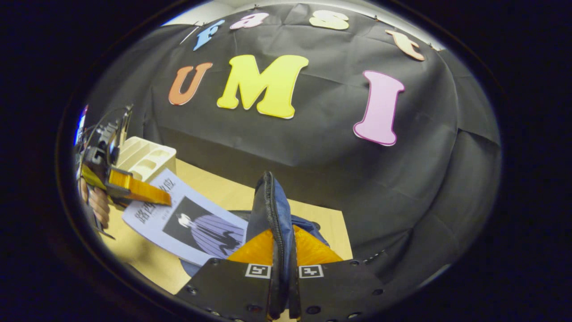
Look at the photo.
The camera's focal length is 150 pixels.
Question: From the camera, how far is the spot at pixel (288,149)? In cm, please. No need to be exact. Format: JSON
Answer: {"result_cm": 54}

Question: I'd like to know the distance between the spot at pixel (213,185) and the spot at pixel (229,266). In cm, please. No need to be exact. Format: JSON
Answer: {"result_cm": 61}

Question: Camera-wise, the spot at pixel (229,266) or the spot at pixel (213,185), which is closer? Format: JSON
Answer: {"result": "spot at pixel (229,266)"}

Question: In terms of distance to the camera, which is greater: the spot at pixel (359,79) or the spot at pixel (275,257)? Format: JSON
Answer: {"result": "spot at pixel (359,79)"}

